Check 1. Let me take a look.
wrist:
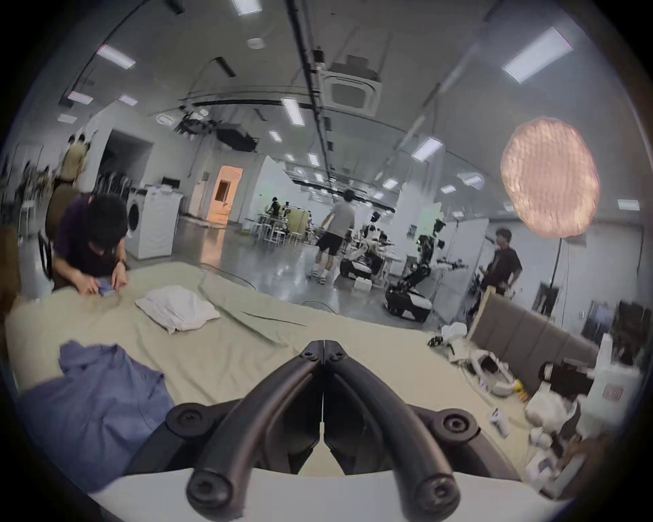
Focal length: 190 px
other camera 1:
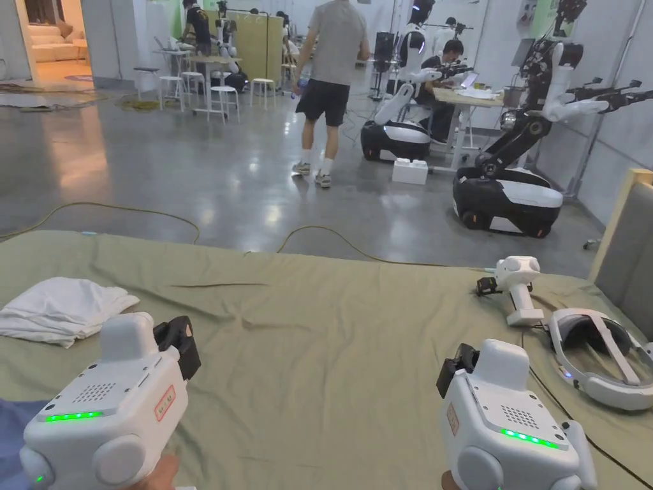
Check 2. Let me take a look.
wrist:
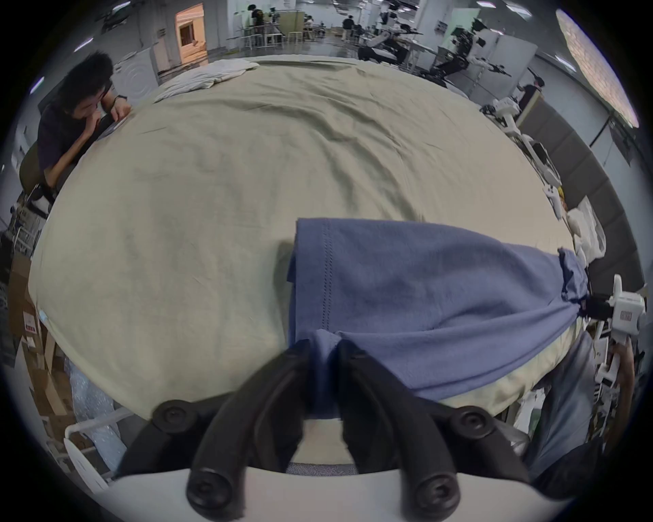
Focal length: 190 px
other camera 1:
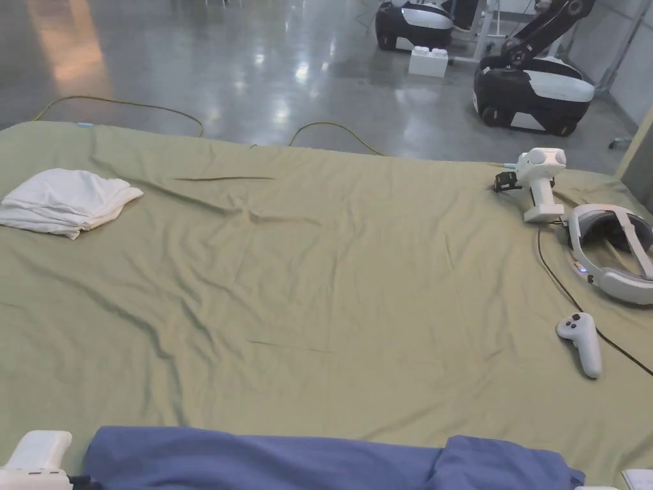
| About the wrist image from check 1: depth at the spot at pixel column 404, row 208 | 566 cm |
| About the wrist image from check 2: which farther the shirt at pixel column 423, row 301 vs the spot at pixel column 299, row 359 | The shirt at pixel column 423, row 301 |
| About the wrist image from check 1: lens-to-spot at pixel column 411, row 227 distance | 561 cm |
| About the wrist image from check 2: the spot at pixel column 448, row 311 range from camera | 12 cm |
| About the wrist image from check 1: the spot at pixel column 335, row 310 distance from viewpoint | 225 cm |
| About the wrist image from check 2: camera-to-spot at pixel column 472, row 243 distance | 13 cm |
